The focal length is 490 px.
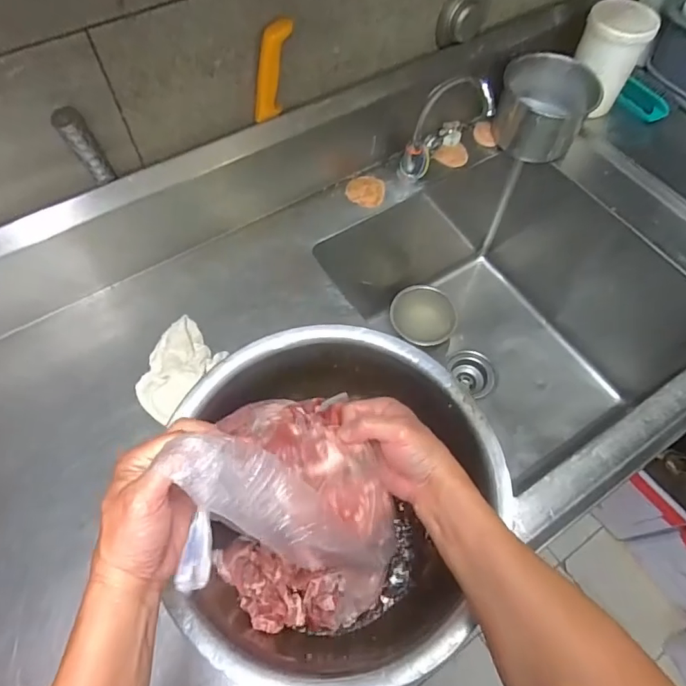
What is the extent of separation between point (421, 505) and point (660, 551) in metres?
1.167

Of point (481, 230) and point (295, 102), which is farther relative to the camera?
point (481, 230)

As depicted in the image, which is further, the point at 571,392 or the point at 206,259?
the point at 571,392

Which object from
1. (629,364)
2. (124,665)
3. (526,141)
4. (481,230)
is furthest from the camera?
(481,230)

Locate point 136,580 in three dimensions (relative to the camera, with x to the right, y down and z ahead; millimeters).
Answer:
(-148, 170, 353)

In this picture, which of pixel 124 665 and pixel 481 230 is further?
pixel 481 230

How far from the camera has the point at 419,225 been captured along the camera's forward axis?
3.716 ft

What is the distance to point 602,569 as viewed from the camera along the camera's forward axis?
1.393m

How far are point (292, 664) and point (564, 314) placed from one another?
3.258ft

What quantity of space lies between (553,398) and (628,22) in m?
0.759

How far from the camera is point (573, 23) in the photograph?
0.927 metres

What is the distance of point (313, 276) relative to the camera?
2.734 ft

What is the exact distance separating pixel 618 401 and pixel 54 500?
3.583 feet

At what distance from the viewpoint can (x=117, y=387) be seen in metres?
0.722

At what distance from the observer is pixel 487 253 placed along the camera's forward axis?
1.266 meters

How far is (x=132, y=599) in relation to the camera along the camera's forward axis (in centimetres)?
34.8

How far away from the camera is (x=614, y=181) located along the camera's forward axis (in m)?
0.954

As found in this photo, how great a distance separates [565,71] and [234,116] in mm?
631

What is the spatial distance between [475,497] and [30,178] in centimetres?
65.5

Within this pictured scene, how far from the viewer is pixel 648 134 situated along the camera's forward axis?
1009mm

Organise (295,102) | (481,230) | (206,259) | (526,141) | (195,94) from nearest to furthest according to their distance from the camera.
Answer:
(195,94), (295,102), (206,259), (526,141), (481,230)

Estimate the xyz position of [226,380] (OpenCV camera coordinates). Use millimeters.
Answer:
(-141, 45, 596)

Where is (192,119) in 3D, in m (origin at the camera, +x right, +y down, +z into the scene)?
(-0.213, -0.317, 0.697)
